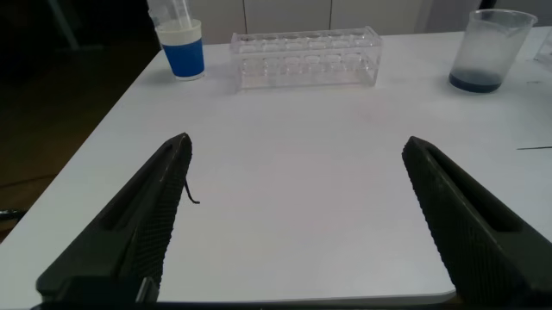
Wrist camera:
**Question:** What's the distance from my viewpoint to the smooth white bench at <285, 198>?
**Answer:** Close to 28.9 cm.

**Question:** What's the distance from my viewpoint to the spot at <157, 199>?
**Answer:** Close to 8.5 cm.

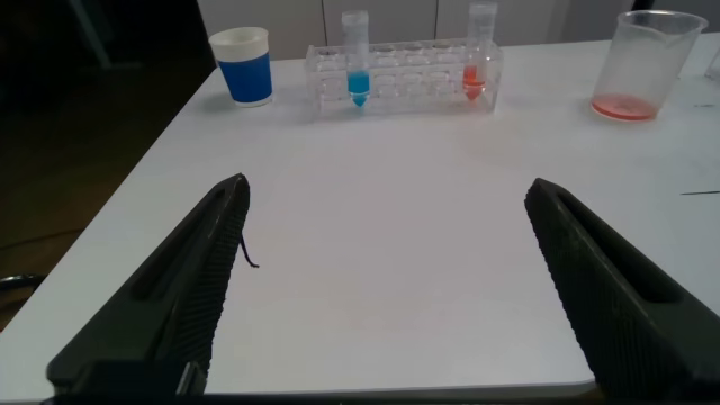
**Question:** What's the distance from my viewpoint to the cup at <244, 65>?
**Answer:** Close to 47.6 cm.

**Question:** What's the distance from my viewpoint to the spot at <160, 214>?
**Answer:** Close to 35.2 cm.

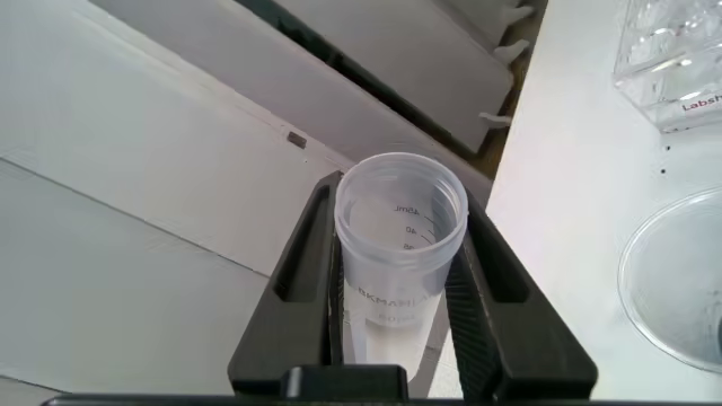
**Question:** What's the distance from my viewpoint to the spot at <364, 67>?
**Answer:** Close to 142.9 cm.

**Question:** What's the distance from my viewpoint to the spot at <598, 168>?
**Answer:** Close to 33.1 cm.

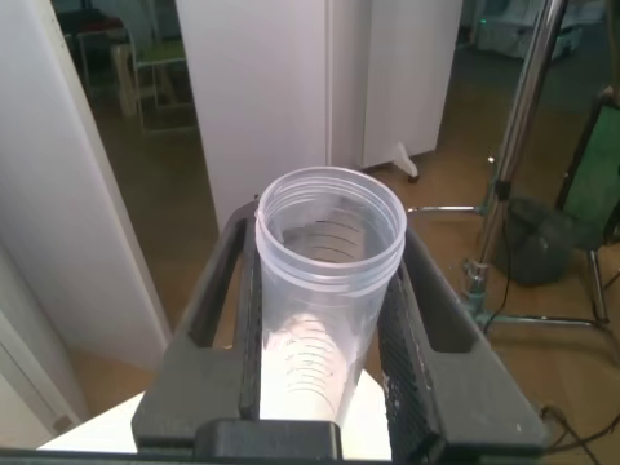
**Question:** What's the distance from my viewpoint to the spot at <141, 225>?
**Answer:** Close to 169.7 cm.

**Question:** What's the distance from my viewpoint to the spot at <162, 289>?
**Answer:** Close to 141.8 cm.

